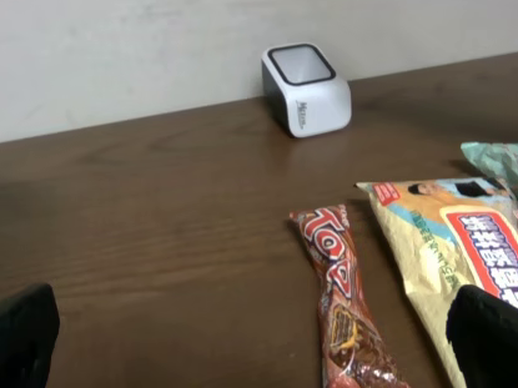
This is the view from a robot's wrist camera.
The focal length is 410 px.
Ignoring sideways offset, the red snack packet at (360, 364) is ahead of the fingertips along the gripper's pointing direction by 9 cm.
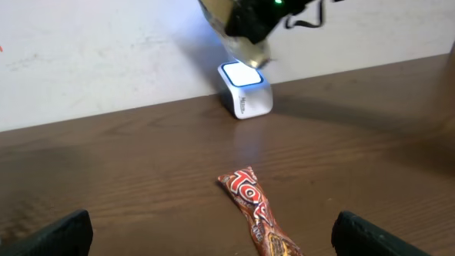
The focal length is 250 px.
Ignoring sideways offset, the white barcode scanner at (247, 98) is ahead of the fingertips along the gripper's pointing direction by 41 cm.
